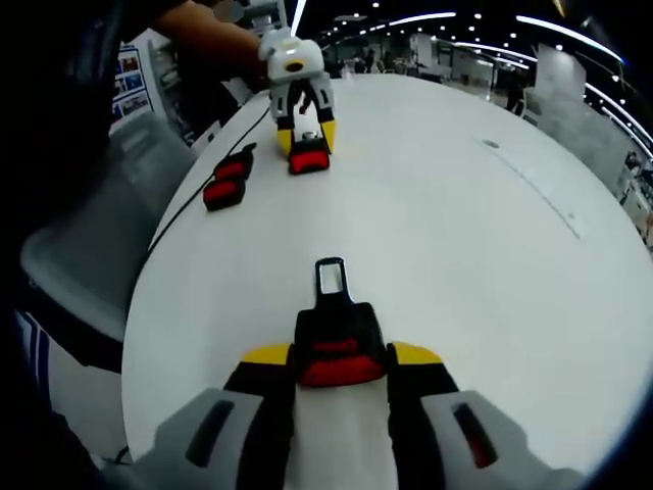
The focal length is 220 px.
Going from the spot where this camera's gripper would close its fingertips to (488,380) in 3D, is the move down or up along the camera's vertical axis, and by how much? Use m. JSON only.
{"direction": "down", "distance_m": 0.025}

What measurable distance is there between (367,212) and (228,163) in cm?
20.5

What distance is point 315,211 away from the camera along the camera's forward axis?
21.5 centimetres

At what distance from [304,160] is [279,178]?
0.148 ft

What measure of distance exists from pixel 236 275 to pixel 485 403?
19.2cm

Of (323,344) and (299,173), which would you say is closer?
(323,344)

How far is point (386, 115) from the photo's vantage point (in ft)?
1.352

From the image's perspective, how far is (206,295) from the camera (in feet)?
0.541

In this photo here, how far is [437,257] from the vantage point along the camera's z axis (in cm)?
16.3

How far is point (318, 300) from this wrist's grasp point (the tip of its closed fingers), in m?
0.036

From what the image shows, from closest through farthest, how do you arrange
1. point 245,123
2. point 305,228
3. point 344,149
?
point 305,228 → point 344,149 → point 245,123

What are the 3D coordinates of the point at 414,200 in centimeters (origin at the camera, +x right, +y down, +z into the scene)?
(8.5, -5.3, 21.0)

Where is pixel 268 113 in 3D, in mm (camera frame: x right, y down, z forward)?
(-206, -434, 561)

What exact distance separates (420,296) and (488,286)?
0.202 feet

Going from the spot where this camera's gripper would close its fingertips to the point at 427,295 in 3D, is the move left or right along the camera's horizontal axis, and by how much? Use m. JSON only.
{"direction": "right", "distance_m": 0.064}

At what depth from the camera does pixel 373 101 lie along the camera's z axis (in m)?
0.523

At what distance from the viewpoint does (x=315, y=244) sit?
0.613 ft

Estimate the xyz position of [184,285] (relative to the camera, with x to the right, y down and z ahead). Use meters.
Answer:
(-0.148, 0.034, 0.174)

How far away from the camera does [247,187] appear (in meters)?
0.266

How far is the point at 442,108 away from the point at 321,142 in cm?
48.0

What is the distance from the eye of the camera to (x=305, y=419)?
0.331 feet

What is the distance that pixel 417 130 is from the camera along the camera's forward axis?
345mm

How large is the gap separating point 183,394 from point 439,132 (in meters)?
0.526

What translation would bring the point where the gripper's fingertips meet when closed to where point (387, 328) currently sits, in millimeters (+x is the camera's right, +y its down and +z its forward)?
(32, -10, 8)

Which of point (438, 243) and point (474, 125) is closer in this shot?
point (438, 243)

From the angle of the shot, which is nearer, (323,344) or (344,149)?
(323,344)

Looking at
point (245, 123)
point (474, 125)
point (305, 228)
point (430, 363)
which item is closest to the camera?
point (430, 363)
